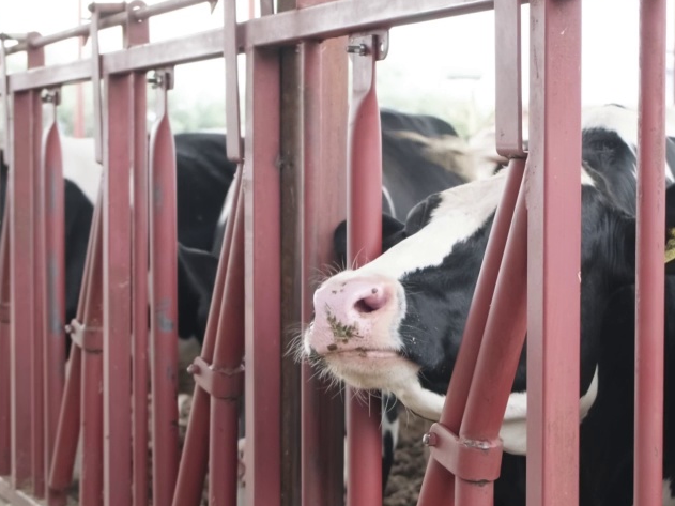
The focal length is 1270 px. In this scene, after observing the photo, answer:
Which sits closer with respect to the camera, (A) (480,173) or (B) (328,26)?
(B) (328,26)

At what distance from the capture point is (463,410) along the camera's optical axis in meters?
2.05

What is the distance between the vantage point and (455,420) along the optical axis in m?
2.07

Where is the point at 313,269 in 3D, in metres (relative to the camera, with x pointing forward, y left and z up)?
(2.60, 0.05, -0.03)

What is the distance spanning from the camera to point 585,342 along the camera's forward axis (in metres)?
2.40

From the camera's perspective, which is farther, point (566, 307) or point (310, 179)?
point (310, 179)

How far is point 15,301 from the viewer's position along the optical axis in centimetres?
430

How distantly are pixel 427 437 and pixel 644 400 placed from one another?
0.50 meters

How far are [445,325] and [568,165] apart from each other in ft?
1.76

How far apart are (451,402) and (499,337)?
0.20 metres

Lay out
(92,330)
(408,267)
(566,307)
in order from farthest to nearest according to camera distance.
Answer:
1. (92,330)
2. (408,267)
3. (566,307)

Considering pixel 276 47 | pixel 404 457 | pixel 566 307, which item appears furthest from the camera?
pixel 404 457

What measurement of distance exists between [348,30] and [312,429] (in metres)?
0.82

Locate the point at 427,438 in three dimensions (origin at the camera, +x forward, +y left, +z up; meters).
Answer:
(2.05, -0.14, -0.30)

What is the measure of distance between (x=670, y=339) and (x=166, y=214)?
134cm

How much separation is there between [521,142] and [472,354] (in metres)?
0.37

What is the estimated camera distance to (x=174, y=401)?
329 centimetres

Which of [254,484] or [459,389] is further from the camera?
[254,484]

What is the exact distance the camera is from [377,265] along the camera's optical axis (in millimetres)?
2242

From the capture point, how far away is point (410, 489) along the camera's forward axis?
5.03 m

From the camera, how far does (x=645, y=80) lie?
1642mm

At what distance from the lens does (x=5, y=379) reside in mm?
4550

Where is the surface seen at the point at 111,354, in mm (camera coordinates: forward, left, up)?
(3527, 608, -275)
